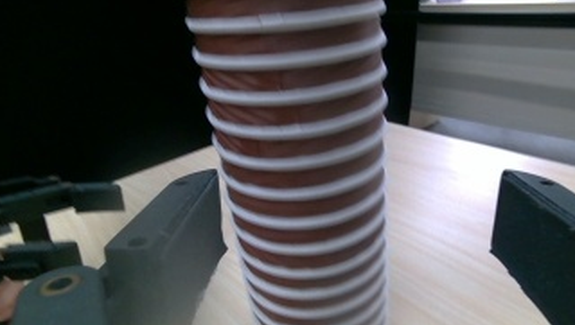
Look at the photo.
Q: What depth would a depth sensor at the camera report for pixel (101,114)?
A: 42.7 inches
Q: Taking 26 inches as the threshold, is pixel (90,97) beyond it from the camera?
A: yes
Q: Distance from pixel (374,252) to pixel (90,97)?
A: 41.2 inches
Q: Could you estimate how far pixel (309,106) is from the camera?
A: 6.1 inches
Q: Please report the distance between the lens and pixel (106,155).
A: 44.4 inches
